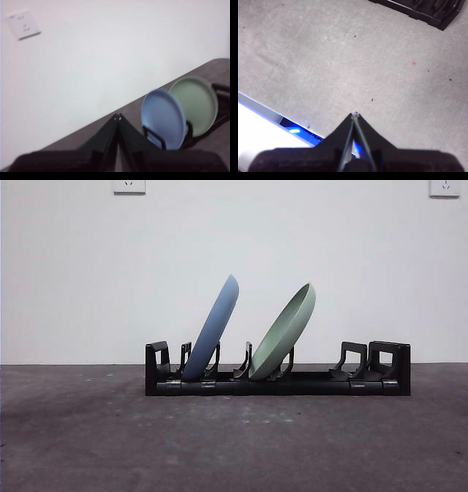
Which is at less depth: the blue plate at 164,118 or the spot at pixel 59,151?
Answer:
Should be the spot at pixel 59,151.
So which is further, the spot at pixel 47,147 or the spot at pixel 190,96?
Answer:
The spot at pixel 47,147, by depth.
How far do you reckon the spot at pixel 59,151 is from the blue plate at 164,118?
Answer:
Just about 0.476 m.
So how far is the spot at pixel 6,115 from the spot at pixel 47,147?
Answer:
approx 0.222 m
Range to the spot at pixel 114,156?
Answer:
About 0.120 m from the camera.
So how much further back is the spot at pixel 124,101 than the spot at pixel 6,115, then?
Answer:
My estimate is 0.230 m.
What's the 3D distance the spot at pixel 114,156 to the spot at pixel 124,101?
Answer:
Roughly 0.752 m.
